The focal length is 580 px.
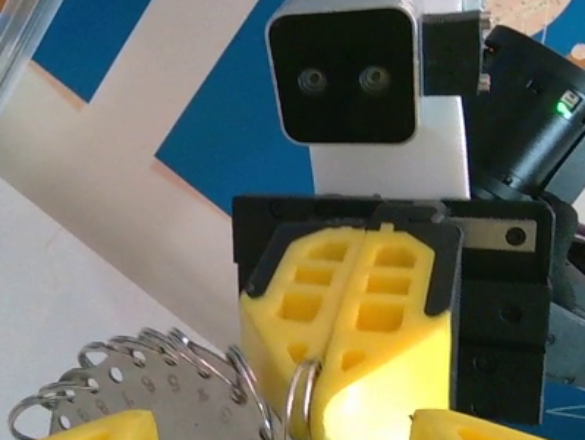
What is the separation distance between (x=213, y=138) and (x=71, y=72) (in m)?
0.209

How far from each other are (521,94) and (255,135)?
0.516 metres

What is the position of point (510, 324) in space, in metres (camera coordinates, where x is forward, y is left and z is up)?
(0.180, -0.067, -0.032)

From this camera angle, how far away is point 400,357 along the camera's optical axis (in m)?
0.121

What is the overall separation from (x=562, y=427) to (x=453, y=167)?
68.9 centimetres

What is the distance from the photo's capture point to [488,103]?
0.237 m

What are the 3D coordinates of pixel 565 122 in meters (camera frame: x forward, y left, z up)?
(0.231, -0.108, 0.039)

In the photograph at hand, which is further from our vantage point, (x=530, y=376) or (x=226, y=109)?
(x=226, y=109)

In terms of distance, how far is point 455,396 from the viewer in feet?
0.554

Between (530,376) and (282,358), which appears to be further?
(530,376)

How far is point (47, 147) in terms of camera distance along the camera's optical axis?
776mm

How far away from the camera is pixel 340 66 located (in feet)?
0.550

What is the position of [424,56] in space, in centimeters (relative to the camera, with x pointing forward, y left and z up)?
(16.5, -3.7, 4.7)

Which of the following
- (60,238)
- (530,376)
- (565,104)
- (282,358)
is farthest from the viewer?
(60,238)

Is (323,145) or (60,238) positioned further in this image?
(60,238)

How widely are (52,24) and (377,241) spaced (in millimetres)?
716

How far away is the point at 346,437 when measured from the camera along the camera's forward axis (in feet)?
0.381

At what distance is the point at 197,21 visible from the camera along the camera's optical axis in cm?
70.5

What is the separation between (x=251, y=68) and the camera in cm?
70.7

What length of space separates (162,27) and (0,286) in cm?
36.4

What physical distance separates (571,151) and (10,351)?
48.5 centimetres

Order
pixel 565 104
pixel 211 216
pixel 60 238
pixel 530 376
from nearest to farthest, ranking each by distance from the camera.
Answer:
pixel 530 376 → pixel 565 104 → pixel 60 238 → pixel 211 216

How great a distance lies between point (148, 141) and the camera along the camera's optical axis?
0.750m
